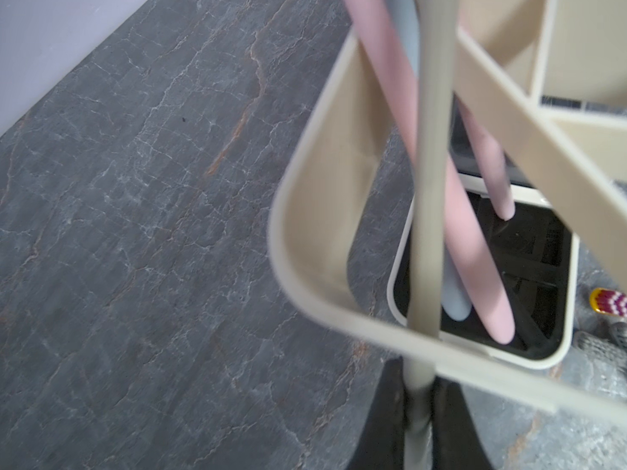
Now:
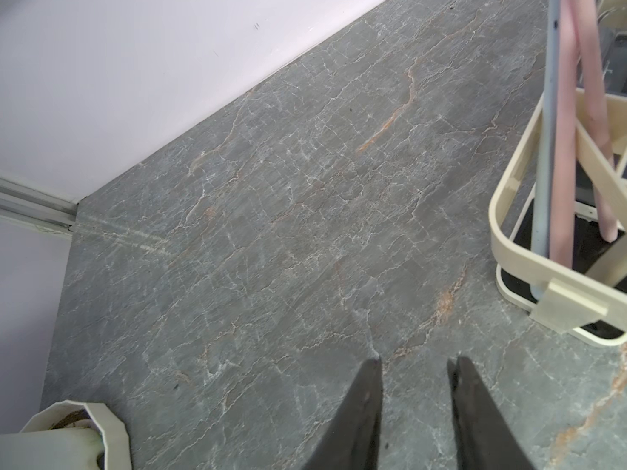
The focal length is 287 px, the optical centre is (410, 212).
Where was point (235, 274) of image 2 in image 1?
[70, 395]
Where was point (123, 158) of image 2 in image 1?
out of view
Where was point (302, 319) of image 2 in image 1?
[185, 424]
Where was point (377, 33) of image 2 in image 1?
[196, 4]
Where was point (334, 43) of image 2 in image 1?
[137, 26]
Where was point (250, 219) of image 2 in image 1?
[74, 310]
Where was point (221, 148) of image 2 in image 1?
out of view
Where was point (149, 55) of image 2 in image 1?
out of view
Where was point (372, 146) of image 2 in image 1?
[225, 165]
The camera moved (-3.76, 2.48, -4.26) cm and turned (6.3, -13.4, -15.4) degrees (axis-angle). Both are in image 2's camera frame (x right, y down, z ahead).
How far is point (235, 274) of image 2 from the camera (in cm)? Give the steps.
Same point in image 1: (70, 395)
Lens distortion: small, but non-square pixels can throw off triangulation
Depth: about 28.0 cm
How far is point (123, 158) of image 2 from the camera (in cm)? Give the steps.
Same point in image 1: out of view, so can't triangulate
Depth: about 42.5 cm
